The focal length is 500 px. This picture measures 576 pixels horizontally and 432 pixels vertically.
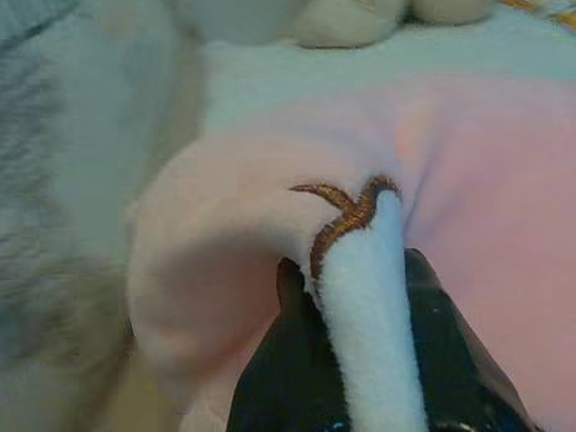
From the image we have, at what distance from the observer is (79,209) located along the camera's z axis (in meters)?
0.384

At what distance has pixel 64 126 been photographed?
406mm

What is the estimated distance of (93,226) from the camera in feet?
1.284

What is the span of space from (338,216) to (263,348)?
0.020 metres

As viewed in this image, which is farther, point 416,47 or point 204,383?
point 416,47

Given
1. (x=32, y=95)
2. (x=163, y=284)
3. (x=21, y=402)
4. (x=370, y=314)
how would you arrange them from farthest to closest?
(x=32, y=95)
(x=21, y=402)
(x=163, y=284)
(x=370, y=314)

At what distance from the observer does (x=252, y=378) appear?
64mm

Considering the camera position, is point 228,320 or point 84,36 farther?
point 84,36

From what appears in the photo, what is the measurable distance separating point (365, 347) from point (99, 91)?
49.1cm

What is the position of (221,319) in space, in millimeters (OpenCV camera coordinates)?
(-15, 24, 118)

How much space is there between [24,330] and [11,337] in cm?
1.1

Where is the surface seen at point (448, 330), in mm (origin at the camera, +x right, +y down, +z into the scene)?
(20, 14, 61)

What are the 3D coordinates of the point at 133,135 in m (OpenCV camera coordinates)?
(-0.162, -0.085, 0.539)

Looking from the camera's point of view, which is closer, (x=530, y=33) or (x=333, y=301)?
(x=333, y=301)

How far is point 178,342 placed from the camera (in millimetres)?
127

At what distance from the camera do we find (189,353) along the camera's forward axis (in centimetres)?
12.8

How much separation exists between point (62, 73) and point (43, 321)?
0.228m

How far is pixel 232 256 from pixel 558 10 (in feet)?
3.909

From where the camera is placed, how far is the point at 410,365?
2.27 inches

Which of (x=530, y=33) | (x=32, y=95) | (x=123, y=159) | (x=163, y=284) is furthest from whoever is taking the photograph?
(x=530, y=33)

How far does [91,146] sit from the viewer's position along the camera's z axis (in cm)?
43.7

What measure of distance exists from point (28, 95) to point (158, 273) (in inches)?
12.57

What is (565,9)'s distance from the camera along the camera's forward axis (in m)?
1.026
